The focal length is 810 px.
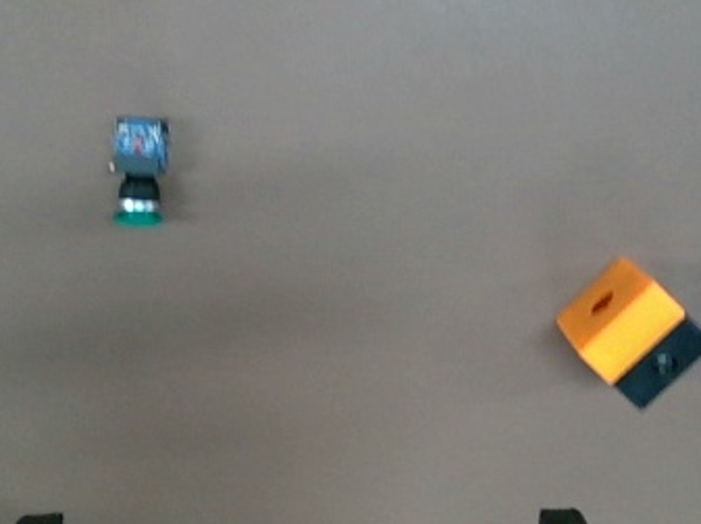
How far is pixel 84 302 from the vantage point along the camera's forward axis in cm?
63.1

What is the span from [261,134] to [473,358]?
9.44 inches

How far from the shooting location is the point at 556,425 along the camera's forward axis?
651 mm

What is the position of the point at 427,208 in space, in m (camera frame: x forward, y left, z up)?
(0.607, -0.058, 0.040)

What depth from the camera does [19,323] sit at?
63.6 centimetres

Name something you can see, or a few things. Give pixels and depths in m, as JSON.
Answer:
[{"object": "orange cube", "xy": [631, 333], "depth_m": 0.552}, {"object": "button", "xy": [140, 171], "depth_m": 0.575}]

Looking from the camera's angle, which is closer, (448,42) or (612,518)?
(448,42)

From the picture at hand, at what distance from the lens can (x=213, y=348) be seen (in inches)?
25.15

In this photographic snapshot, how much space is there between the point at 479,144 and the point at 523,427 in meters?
0.232

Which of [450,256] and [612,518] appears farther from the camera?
[612,518]

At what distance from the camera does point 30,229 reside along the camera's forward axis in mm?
617

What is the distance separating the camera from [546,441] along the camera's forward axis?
655 millimetres

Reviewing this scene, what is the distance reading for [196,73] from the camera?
58.4 centimetres

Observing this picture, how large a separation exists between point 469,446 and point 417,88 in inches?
11.38

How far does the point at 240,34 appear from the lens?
576mm

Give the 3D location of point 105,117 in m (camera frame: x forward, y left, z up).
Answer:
(0.594, 0.182, 0.107)

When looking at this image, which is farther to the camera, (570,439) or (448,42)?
(570,439)

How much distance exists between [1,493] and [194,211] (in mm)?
296
